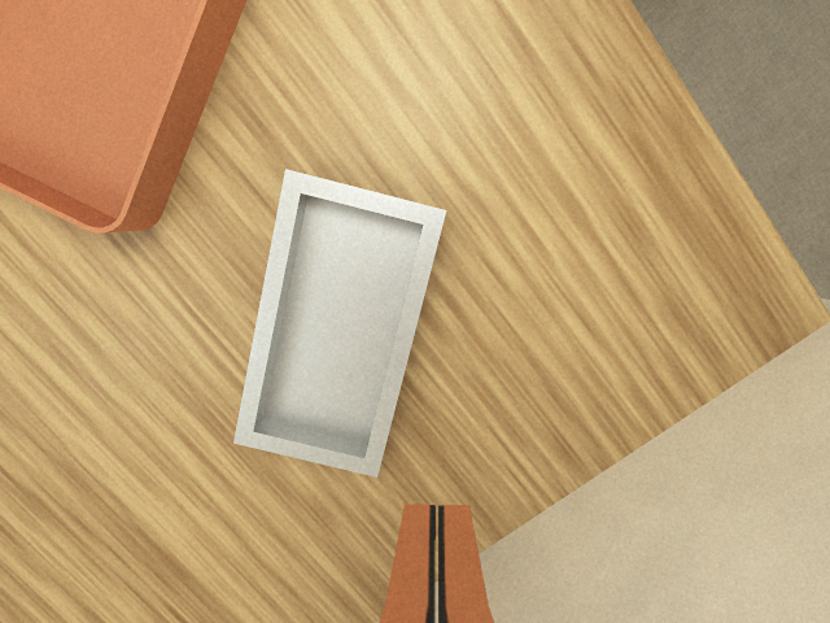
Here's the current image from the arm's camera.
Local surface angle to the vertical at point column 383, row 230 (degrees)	90
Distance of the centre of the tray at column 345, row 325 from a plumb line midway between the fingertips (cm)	4.7
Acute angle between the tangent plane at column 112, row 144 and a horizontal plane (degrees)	0
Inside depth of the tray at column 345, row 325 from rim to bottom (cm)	1.4
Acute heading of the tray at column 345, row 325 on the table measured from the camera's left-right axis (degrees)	76
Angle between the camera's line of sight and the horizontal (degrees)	78
